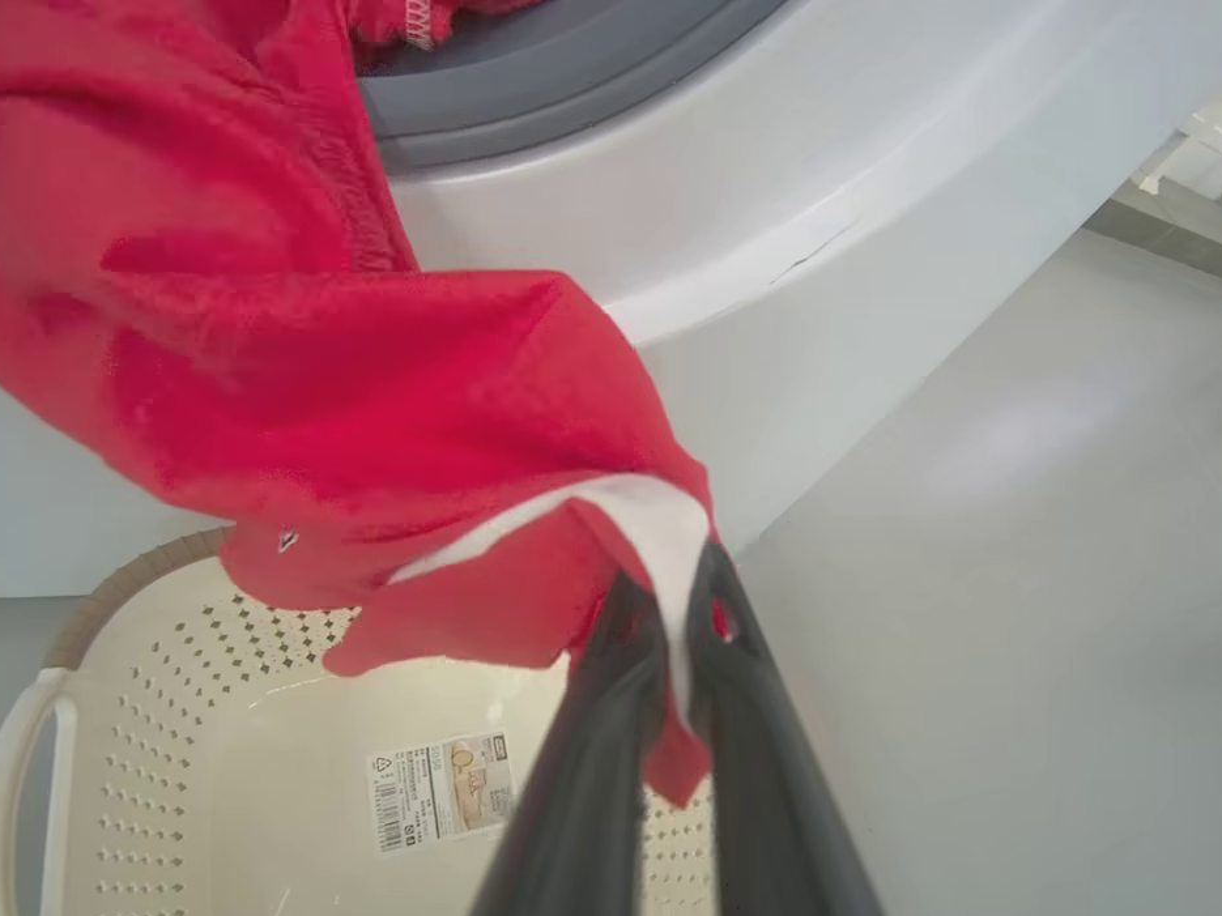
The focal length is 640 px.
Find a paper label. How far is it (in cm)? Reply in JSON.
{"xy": [441, 785], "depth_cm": 36.6}
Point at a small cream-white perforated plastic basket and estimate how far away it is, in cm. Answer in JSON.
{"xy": [220, 742], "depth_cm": 33.3}
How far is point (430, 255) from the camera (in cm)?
20.6
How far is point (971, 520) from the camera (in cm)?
67.0
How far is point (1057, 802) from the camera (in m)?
0.517
